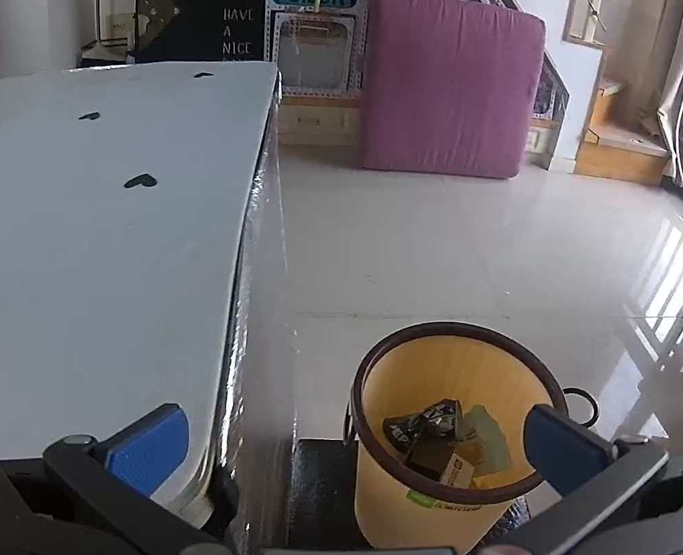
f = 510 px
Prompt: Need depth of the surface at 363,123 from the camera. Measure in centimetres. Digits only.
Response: 208.0

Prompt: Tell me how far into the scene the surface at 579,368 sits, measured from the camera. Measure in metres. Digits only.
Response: 1.322

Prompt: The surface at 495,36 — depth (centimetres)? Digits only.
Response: 186.7

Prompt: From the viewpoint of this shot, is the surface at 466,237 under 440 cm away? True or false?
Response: True.

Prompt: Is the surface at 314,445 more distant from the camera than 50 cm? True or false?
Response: True.

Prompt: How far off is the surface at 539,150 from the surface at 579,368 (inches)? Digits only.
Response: 57.0

